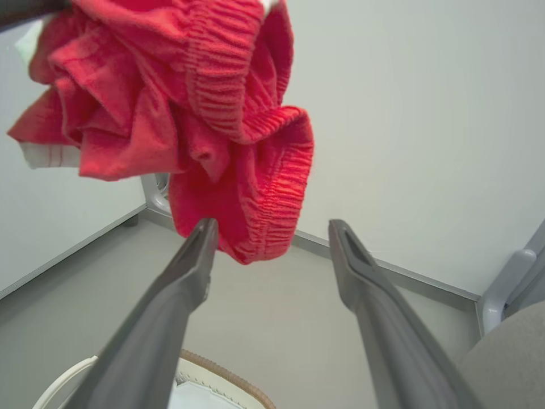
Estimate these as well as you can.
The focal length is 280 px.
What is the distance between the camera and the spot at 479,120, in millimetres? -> 506mm, roughly.
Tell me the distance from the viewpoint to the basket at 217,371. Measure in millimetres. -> 391mm, roughly.
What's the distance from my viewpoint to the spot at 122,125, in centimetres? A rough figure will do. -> I'd estimate 10cm.
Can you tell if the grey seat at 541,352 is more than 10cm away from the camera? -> Yes.
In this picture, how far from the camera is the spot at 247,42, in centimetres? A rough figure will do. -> Maybe 8cm.
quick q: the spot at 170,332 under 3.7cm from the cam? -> No.
